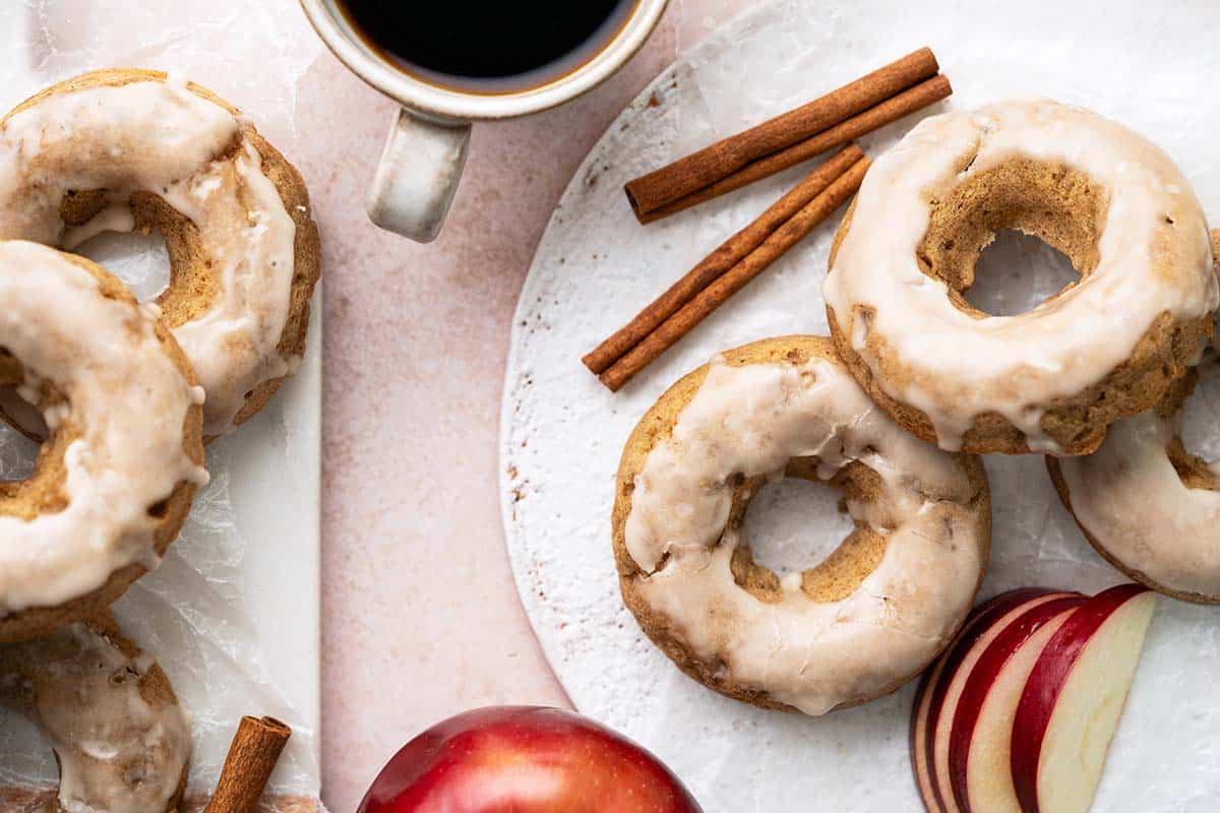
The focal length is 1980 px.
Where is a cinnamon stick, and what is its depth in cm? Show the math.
Pixel: (813, 145)
Edges: (641, 221), (948, 84)
Size in the image = √((948 - 641)² + (221 - 84)²) = 336 px
Physical size ≈ 7.7 cm
Depth = focal length × physical size / size in the image = 1980 × 7.7 / 336 = 45.4 cm
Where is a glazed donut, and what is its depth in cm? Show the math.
Pixel: (829, 600)
Edges: (642, 421), (946, 640)
Size in the image = √((946 - 642)² + (640 - 421)²) = 375 px
Physical size ≈ 8.3 cm
Depth = focal length × physical size / size in the image = 1980 × 8.3 / 375 = 43.8 cm
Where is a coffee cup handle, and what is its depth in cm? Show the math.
Pixel: (417, 176)
Edges: (397, 233), (437, 121)
Size in the image = √((437 - 397)² + (233 - 121)²) = 119 px
Physical size ≈ 2.4 cm
Depth = focal length × physical size / size in the image = 1980 × 2.4 / 119 = 39.9 cm
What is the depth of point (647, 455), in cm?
43.8
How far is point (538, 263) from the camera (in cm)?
46.1
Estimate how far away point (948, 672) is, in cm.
44.9
